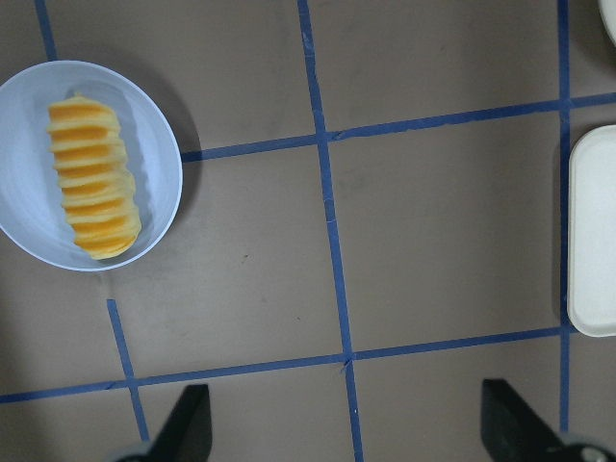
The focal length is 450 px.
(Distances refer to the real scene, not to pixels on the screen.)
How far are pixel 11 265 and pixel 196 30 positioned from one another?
1.029 ft

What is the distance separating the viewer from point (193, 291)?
0.479 m

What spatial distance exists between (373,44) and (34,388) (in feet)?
1.715

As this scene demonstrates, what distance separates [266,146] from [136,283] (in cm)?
20.2

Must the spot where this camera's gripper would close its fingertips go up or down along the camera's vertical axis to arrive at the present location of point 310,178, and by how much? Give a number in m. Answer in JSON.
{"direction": "up", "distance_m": 0.110}

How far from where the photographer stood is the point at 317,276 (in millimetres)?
475

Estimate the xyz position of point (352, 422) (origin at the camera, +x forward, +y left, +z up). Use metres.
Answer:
(0.516, -0.049, -0.220)

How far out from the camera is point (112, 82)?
0.415 metres

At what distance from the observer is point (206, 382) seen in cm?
50.4

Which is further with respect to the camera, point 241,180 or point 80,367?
point 80,367

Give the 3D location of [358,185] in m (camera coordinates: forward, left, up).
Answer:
(0.452, -0.049, 0.046)

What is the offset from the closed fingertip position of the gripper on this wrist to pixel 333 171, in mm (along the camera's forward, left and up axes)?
(289, -12, 117)

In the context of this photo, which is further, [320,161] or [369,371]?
[369,371]

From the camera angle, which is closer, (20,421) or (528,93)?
(528,93)

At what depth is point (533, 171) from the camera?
448 mm

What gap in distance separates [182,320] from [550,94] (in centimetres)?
43.9

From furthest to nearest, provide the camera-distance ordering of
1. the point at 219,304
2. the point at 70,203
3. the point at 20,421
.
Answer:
the point at 20,421, the point at 219,304, the point at 70,203

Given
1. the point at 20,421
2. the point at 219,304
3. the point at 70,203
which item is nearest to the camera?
the point at 70,203

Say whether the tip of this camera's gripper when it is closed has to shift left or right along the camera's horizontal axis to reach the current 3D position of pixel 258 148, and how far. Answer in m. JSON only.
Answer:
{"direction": "left", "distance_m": 0.063}

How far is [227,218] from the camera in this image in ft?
1.512

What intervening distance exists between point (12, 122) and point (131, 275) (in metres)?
0.187

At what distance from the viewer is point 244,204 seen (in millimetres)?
457

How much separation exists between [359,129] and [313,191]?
0.076m

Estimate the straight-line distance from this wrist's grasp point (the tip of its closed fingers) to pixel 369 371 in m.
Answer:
0.358

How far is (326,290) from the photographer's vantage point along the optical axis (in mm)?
478

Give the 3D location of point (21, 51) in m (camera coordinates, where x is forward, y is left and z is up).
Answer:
(0.425, 0.276, 0.172)

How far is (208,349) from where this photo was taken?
1.623 feet
